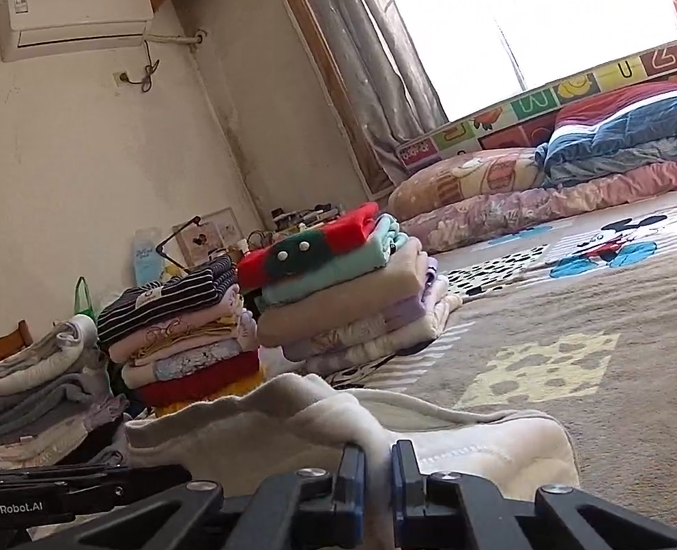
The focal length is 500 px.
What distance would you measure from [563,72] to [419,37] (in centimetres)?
59.6

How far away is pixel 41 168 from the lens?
1.907m

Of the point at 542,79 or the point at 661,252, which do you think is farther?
the point at 542,79

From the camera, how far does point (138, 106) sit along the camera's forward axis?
2339 millimetres

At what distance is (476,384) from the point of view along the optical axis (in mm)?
467

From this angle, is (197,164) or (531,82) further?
(197,164)

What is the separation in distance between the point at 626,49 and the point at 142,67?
7.395ft

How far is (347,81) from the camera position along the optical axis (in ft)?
6.610

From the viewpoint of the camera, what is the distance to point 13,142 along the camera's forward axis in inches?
71.76

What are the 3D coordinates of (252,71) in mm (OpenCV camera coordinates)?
(-450, -1055, 2466)

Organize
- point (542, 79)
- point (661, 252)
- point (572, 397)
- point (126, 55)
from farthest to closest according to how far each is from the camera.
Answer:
point (126, 55), point (542, 79), point (661, 252), point (572, 397)

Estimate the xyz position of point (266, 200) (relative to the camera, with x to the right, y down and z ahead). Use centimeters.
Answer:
(-38.4, -39.7, 268.2)

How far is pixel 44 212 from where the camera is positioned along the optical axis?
6.157 feet

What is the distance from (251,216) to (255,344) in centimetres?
201.6

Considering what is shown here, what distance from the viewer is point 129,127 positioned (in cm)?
227.7

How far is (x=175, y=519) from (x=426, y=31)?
2.105 metres

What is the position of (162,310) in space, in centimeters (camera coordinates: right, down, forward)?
(-25.6, 4.7, 70.6)

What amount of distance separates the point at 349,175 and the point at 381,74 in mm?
546

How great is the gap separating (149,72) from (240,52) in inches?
19.30

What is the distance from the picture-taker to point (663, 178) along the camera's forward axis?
1.067 metres

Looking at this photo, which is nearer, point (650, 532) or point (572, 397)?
point (650, 532)

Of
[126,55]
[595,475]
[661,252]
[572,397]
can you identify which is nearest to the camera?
[595,475]

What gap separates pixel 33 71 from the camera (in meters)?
1.943
